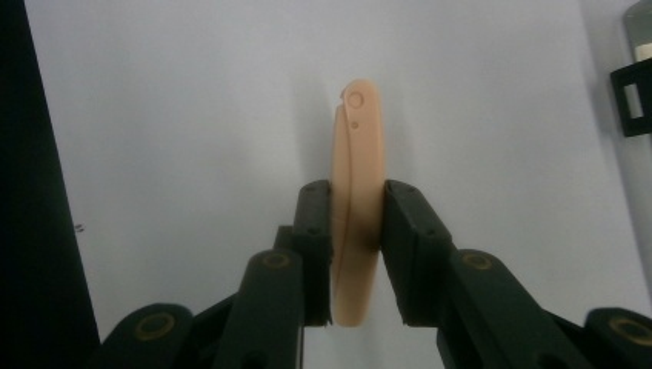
**what depth is the spot at pixel (225,228) at
I need it in inches. Answer in JSON.**
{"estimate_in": 5.0}

**what depth is the spot at pixel (226,228) at
I need it in inches. Answer in JSON.**
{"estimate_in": 5.0}

**what depth is the spot at pixel (228,208) at
I need it in inches. Answer in JSON.**
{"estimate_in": 5.0}

**what depth is the spot at pixel (460,185) at
I need it in inches. Answer in JSON.**
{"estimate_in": 5.2}

**what depth is the spot at pixel (408,317) at
I need it in inches. Answer in JSON.**
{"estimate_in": 3.0}

